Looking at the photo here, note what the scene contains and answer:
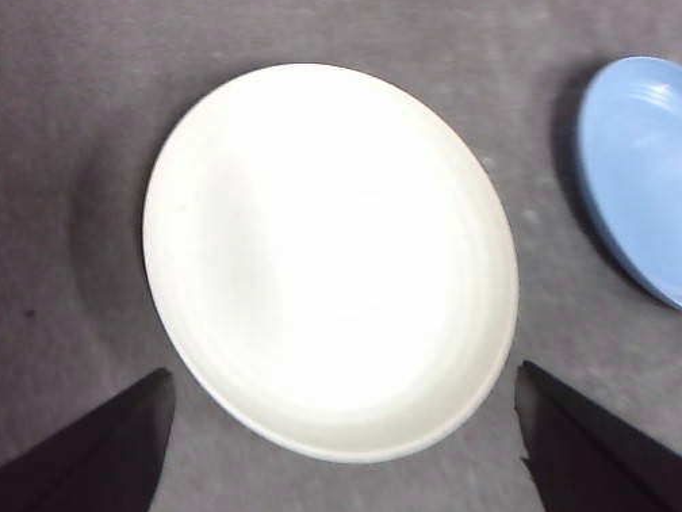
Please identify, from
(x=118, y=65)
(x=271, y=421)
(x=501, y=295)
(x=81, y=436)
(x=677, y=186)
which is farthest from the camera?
(x=677, y=186)

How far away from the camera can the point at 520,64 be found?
1.433 ft

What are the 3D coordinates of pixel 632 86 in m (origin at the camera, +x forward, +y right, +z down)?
(0.458, 0.219, -0.128)

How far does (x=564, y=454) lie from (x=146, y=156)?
0.862ft

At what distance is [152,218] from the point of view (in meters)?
0.279

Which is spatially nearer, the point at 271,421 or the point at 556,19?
the point at 271,421

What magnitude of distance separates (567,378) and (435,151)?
0.159 m

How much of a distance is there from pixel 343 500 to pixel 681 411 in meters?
0.243

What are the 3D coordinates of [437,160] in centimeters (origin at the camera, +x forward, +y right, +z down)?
(36.2, 5.7, -5.7)

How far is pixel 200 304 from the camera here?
0.950 ft

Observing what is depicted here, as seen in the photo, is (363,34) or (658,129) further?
(658,129)

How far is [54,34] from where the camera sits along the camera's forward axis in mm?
305

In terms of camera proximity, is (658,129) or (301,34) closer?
(301,34)

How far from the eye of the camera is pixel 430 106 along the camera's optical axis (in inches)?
15.49

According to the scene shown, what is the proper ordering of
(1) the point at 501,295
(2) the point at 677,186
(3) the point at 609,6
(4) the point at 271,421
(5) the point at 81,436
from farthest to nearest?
1. (3) the point at 609,6
2. (2) the point at 677,186
3. (1) the point at 501,295
4. (4) the point at 271,421
5. (5) the point at 81,436

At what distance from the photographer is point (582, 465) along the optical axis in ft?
0.306

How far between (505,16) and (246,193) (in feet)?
0.836

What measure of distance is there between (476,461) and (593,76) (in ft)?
1.001

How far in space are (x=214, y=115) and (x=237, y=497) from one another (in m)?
0.181

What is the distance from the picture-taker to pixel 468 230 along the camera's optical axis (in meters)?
0.360

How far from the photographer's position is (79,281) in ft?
0.916

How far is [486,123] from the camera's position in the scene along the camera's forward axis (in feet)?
1.337

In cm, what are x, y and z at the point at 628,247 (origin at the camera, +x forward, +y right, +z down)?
(41.9, 19.6, -0.6)
